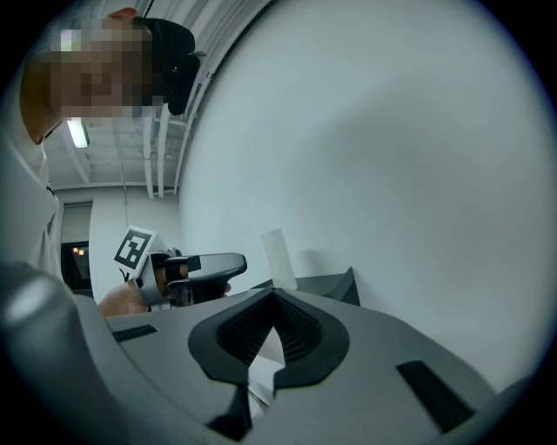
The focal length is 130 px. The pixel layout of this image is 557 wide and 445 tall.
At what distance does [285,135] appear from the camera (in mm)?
268

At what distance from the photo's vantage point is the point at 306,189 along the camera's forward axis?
24.1cm

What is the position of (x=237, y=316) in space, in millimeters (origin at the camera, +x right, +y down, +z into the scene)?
(-22, 52, 61)

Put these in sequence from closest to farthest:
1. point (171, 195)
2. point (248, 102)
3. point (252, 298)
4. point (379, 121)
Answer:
point (252, 298), point (379, 121), point (248, 102), point (171, 195)

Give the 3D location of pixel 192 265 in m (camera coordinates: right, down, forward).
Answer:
(-0.110, 0.058, 0.150)

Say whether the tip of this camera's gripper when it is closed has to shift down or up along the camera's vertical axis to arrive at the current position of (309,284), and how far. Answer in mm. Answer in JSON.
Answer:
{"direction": "down", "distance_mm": 46}

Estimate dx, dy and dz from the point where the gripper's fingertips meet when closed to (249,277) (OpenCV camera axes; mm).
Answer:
(-84, 130, 297)

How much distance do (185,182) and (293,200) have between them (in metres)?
1.51

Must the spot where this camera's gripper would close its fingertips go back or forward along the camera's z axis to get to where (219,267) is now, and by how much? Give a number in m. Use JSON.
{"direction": "forward", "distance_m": 0.053}

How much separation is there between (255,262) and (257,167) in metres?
0.27

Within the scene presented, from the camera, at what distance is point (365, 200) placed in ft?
0.56

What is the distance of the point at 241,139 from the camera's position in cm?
39.9

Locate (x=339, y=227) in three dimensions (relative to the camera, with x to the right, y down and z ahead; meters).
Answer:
(0.102, 0.009, 0.202)

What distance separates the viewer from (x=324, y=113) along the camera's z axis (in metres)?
0.20

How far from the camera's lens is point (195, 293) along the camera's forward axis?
16.6 centimetres

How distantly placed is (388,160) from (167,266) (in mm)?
337

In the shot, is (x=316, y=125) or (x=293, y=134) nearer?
(x=316, y=125)

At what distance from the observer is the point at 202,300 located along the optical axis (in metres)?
0.17

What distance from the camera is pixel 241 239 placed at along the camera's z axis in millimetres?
421

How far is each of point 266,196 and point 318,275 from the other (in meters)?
0.22

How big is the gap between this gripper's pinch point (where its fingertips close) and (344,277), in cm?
11.9

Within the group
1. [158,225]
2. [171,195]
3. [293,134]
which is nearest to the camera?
[293,134]

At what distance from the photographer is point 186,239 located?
4.449 feet

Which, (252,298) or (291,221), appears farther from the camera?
(291,221)

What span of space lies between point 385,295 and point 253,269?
0.33m

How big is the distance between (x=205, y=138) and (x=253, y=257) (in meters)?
0.84

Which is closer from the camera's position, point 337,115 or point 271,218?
point 337,115
